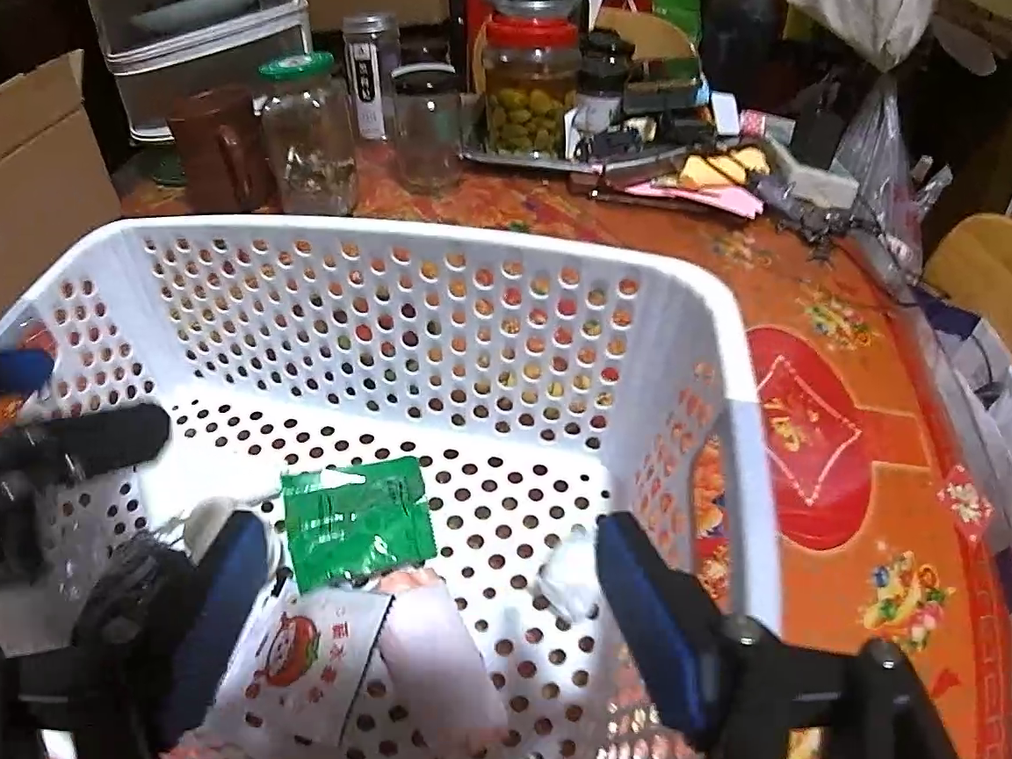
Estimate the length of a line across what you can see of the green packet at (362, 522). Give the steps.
Physical span ≈ 6.6 cm
Edges: (286, 534), (430, 512)
Span in the image = sqrt((430 - 286)^2 + (534 - 512)^2) = 146 px
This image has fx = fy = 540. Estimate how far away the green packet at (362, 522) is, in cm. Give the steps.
Distance from the camera = focal length * physical span / span in the image = 540 * 6.6 / 146 = 24.4 cm
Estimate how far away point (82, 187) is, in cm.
44.2
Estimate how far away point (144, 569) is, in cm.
19.5
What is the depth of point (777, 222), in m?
0.429
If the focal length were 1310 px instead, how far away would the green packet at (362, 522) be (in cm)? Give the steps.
Distance from the camera = focal length * physical span / span in the image = 1310 * 6.6 / 146 = 59.2 cm
